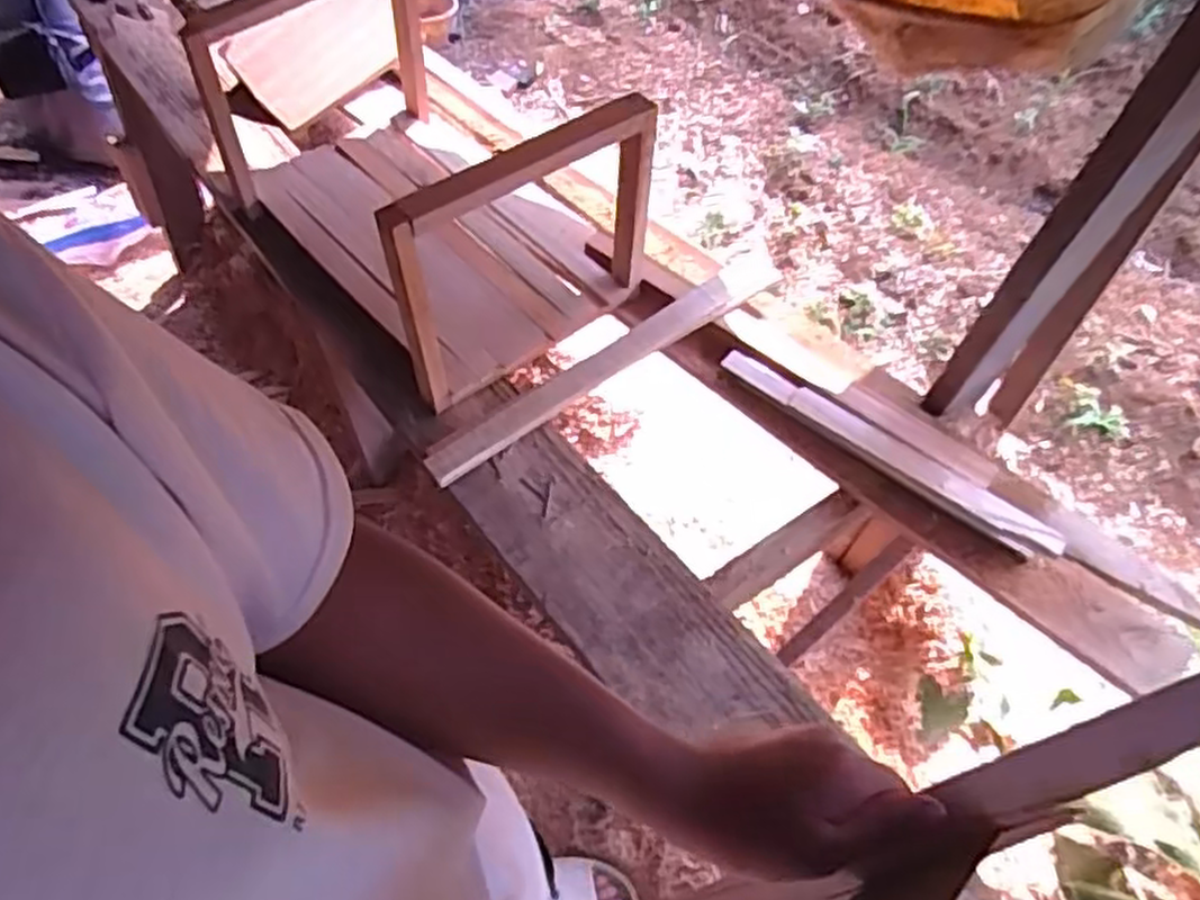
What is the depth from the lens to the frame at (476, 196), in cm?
98.6
